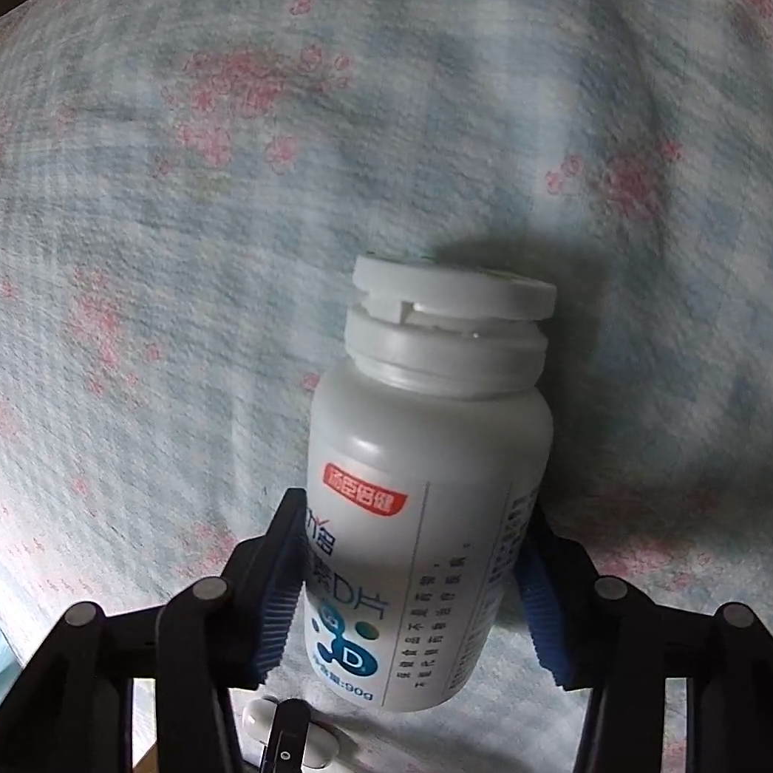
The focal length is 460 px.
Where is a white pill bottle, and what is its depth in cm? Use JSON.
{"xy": [431, 495], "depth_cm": 7.3}
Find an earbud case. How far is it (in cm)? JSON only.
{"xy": [319, 747], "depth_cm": 18.3}
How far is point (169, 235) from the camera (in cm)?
11.6
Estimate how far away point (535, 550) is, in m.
0.089
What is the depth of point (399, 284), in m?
0.073
